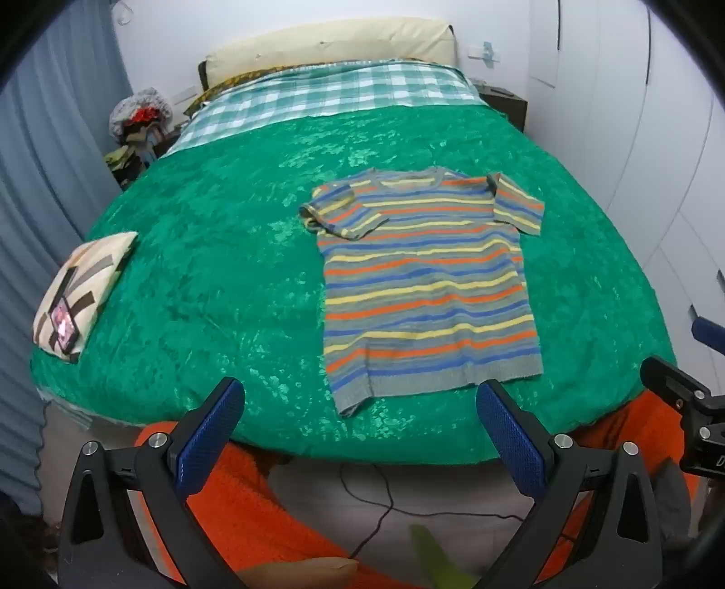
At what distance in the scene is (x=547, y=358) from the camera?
327 millimetres

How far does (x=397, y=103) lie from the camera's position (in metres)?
1.06

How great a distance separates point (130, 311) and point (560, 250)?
0.89 m

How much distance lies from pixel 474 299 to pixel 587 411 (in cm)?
25.3

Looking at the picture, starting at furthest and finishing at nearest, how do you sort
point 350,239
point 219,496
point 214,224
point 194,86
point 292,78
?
1. point 194,86
2. point 292,78
3. point 214,224
4. point 350,239
5. point 219,496

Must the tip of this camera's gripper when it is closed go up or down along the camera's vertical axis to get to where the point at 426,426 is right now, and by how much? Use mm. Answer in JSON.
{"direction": "down", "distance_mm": 115}

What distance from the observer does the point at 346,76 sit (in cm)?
123.0

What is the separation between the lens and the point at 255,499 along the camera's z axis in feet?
0.73

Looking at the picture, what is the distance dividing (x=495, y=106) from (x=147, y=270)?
200.3 centimetres

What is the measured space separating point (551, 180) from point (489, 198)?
238 millimetres

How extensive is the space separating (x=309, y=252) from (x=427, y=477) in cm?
65.1

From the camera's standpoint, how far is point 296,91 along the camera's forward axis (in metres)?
1.23

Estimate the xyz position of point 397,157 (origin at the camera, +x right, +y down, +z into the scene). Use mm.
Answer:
(103, -384, 683)

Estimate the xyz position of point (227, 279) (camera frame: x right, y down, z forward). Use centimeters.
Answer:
(-24.0, -3.7, 46.9)

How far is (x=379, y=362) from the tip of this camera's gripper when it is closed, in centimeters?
22.3

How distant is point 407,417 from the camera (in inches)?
12.20

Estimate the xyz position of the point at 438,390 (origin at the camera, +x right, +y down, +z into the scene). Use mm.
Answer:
(97, 110, 321)

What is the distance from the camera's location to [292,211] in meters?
0.57

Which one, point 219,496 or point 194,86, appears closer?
point 219,496

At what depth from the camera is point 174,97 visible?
58.76 inches

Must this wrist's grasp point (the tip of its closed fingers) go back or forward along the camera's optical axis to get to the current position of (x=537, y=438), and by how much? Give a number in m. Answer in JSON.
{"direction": "back", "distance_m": 0.063}

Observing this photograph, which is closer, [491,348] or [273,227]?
[491,348]

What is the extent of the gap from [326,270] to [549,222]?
1.564 ft

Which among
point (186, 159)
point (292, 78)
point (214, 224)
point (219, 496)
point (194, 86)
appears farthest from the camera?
point (194, 86)

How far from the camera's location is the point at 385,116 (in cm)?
94.8

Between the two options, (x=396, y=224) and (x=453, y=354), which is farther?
(x=396, y=224)

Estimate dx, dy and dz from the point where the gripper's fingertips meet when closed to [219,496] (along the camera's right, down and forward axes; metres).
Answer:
(-0.138, 0.159, 0.070)
